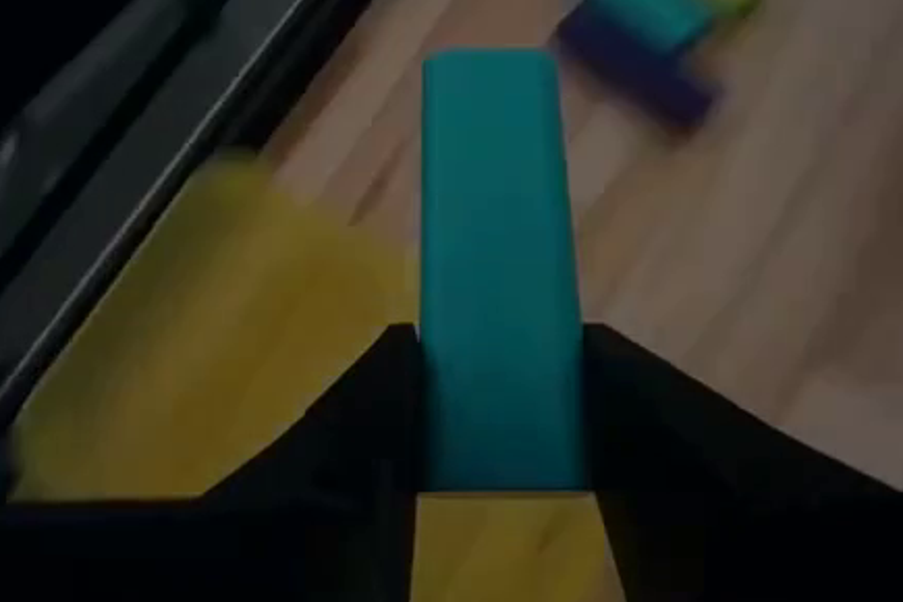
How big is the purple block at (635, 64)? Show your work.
Real span ≈ 7.3 cm
Opposite edges: (566, 18), (706, 111)
Span in the image = sqrt((706 - 566)^2 + (111 - 18)^2) = 168 px
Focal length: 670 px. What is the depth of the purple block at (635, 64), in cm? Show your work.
Depth = focal length * real span / span in the image = 670 * 7.3 / 168 = 29.1 cm
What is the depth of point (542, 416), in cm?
8.9
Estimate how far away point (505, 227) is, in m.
0.100
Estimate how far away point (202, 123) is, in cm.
31.7
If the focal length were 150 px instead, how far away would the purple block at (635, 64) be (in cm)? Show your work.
Depth = focal length * real span / span in the image = 150 * 7.3 / 168 = 6.5 cm
